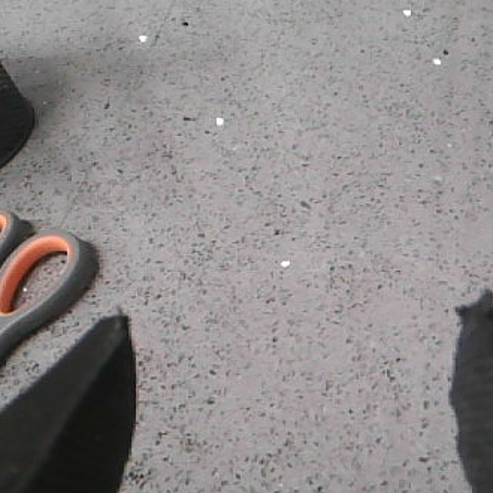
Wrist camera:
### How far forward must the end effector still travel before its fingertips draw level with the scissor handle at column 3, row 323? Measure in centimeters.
It's 17.7 cm.

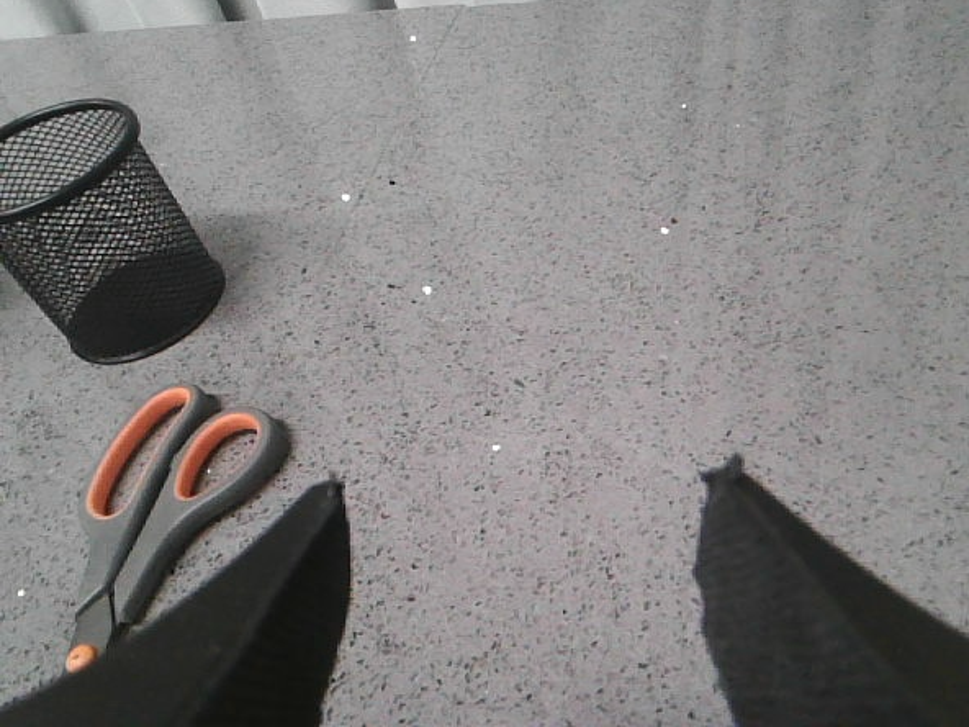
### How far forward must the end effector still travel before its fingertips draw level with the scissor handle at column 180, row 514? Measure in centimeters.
It's 17.0 cm.

